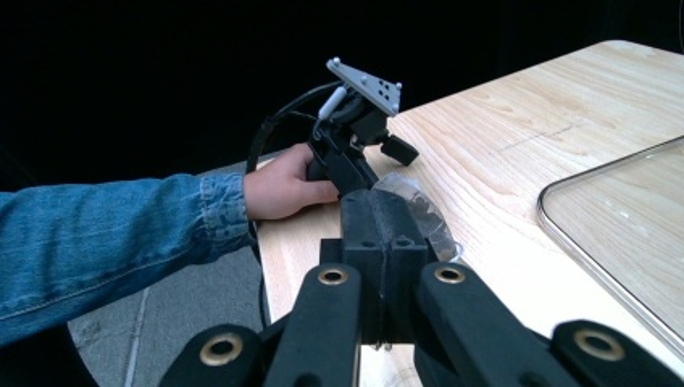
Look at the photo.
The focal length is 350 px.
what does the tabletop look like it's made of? Light wood or wood-effect laminate
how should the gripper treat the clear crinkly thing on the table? Gently, with a light grip
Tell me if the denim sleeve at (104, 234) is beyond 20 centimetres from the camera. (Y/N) Y.
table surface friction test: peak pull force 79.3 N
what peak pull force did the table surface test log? 79.3 N
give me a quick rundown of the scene A hand reaching in from the left is holding a black device with a grey perforated plate on top, at the edge of a table. A clear crinkly item sits just beyond the black gripper, and a clear rounded-corner panel or tray lies on the right. The background is dark, with grey floor visible at lower left.
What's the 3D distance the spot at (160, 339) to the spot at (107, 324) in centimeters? 23.1 centimetres.
